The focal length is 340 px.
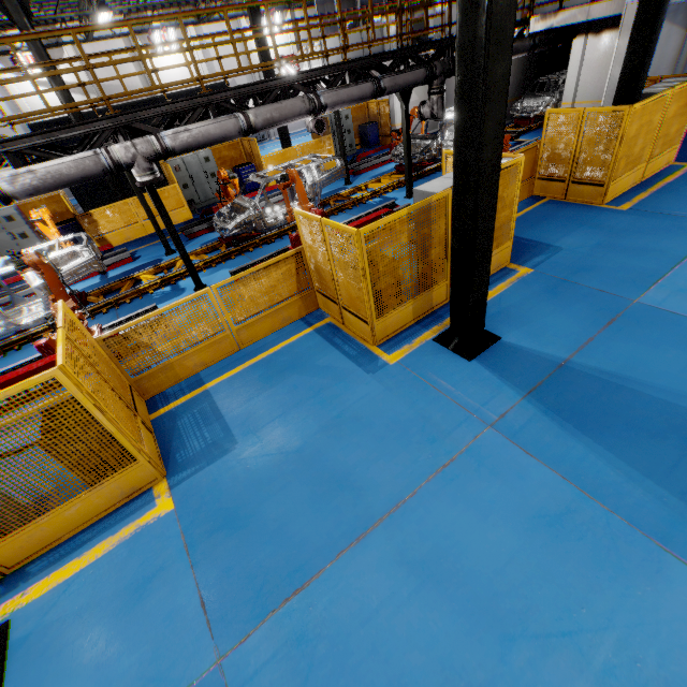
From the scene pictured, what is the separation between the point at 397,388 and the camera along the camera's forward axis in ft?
18.3

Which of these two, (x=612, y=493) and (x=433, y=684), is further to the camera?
(x=612, y=493)

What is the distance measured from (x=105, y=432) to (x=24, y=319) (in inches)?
301

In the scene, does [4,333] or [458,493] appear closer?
[458,493]

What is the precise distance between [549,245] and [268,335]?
6.89 metres

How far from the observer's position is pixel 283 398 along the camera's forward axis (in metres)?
5.84

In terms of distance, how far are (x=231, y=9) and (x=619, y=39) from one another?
11.2 meters

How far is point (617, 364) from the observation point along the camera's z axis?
5.16 metres

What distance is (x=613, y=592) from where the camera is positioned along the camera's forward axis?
3.19m

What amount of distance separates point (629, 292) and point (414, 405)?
15.6 feet

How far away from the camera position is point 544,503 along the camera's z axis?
386 cm

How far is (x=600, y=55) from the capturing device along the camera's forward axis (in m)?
13.7

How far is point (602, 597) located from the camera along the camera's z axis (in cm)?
317

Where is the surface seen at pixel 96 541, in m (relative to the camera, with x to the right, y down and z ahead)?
(-3.21, 2.57, 4.46)

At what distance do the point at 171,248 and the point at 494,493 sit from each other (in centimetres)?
1251

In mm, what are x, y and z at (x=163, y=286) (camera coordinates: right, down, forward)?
(-5398, -1724, 10312)

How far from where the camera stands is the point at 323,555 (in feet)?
12.7

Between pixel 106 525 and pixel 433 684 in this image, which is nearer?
pixel 433 684

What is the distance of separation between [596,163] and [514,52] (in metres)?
5.76

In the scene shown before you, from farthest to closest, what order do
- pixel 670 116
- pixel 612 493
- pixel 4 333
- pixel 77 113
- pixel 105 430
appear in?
pixel 77 113 > pixel 670 116 > pixel 4 333 > pixel 105 430 > pixel 612 493

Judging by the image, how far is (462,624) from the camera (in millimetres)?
3199

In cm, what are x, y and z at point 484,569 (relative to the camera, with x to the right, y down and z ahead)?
(144, 230, 349)

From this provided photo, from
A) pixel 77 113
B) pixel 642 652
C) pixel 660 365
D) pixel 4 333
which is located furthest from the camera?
pixel 77 113
